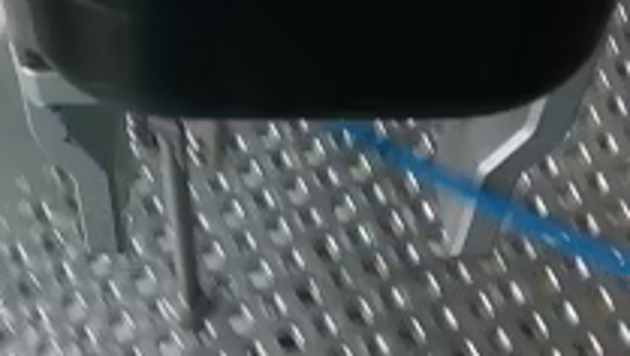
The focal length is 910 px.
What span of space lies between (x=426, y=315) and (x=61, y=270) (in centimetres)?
13.9

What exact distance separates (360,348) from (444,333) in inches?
1.25

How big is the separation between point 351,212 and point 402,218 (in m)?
0.020

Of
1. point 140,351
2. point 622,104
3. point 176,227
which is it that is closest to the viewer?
point 176,227

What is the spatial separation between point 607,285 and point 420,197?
0.076 meters

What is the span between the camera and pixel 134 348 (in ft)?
1.084

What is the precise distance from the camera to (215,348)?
0.333m

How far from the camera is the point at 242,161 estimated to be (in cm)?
37.7

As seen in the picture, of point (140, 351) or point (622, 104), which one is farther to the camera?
point (622, 104)

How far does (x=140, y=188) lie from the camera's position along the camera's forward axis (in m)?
0.365

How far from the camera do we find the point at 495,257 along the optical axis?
36.3 cm

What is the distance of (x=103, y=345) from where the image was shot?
0.330 m

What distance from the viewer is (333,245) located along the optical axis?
36.2cm

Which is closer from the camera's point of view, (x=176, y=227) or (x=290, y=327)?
(x=176, y=227)

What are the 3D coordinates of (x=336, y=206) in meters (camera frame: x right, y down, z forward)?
(0.008, 0.012, 0.372)

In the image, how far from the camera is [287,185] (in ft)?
1.224

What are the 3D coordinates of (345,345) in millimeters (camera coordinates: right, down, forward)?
(11, 61, 338)

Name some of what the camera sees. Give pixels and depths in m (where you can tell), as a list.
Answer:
- blue cable (625, 270)
- thin post (179, 230): 0.296 m
